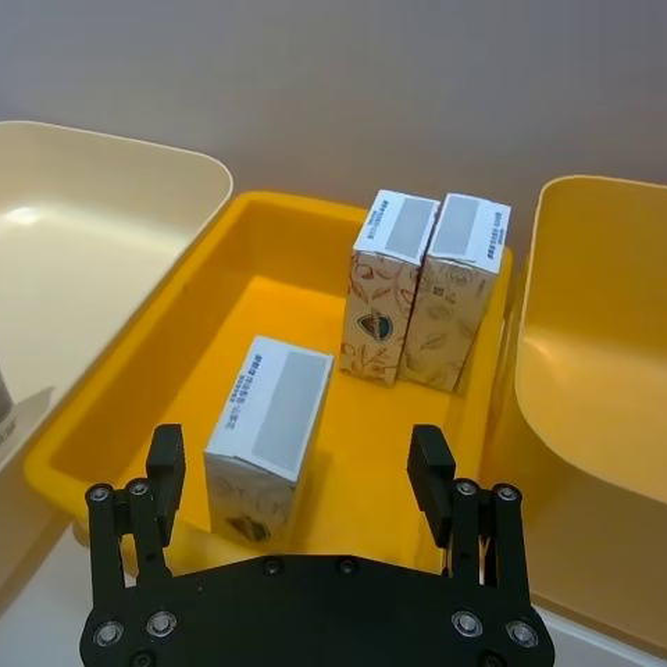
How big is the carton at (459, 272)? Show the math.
True size ≈ 11.2 cm
Edges: (429, 384), (480, 198)
Apparent size = √((480 − 429)² + (384 − 198)²) = 193 px
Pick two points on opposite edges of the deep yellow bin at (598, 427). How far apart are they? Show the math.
True size ≈ 22.2 cm
Edges: (595, 178), (595, 621)
Apparent size = 621 − 178 = 443 px
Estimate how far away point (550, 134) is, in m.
0.299
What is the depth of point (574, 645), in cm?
24.2
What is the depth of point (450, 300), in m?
0.283
